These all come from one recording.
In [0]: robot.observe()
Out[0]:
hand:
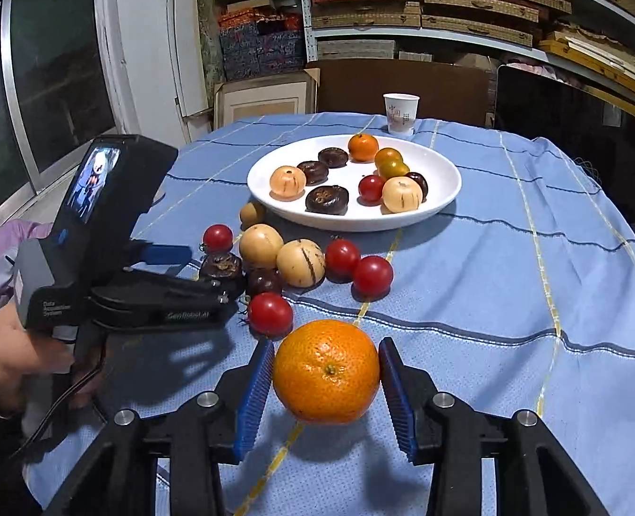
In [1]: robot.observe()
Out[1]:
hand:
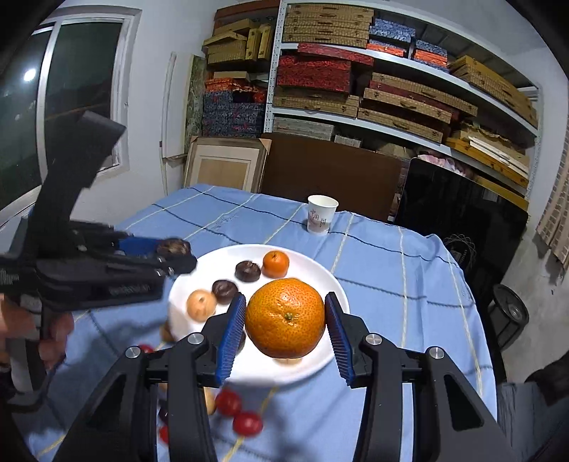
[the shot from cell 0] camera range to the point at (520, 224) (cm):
28
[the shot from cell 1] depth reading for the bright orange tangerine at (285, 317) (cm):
11
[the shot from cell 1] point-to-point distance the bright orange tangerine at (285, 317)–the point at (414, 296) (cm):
37
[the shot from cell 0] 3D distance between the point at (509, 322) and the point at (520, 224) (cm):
16
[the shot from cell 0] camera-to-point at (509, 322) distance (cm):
18
